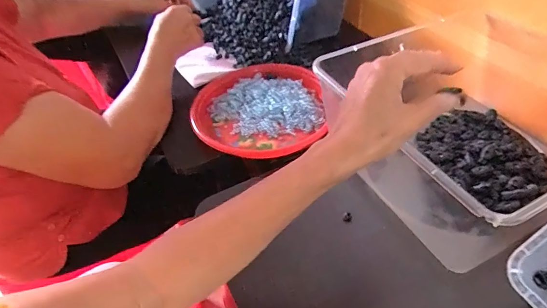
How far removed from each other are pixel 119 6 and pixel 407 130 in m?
0.888

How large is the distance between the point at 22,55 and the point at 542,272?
2.526 ft

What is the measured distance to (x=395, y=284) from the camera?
22.10 inches

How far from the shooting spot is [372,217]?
0.537 metres

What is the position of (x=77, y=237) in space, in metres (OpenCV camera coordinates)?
(-0.361, 0.154, 0.709)

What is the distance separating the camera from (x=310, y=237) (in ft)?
1.823

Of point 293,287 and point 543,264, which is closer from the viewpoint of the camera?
point 543,264

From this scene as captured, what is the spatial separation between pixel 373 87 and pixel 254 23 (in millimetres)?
598

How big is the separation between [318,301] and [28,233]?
515mm

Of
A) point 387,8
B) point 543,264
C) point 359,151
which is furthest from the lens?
point 387,8

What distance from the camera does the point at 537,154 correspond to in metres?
0.522

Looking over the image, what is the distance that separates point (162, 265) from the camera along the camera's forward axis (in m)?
0.317

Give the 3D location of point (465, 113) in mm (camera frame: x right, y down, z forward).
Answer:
(303, -64, 590)

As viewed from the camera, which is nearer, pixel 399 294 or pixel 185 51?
pixel 399 294

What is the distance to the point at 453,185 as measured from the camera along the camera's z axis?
1.066 feet

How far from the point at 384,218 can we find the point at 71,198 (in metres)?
0.490

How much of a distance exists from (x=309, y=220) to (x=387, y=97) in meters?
0.292

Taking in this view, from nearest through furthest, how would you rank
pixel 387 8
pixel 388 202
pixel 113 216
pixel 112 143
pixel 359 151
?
pixel 359 151
pixel 388 202
pixel 112 143
pixel 113 216
pixel 387 8

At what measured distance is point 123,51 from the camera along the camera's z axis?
1011mm

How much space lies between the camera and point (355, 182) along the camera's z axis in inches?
19.95

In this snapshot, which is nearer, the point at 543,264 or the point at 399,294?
the point at 543,264

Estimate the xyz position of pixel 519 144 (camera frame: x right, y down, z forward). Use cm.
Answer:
(35.1, -1.4, 53.1)

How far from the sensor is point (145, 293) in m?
0.297
